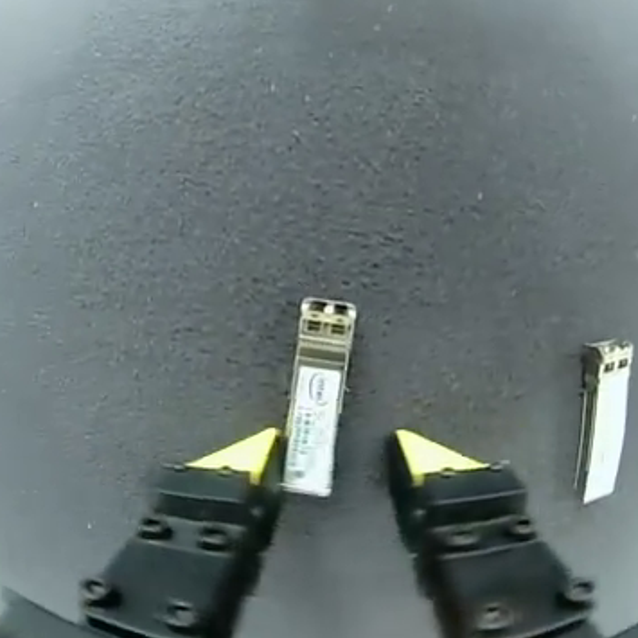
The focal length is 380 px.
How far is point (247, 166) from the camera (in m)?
0.105
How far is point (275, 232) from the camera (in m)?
0.103
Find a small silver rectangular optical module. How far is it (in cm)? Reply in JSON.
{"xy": [324, 319], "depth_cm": 9.7}
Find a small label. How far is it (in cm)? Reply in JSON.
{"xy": [311, 428], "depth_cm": 9.6}
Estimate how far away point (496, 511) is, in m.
0.066
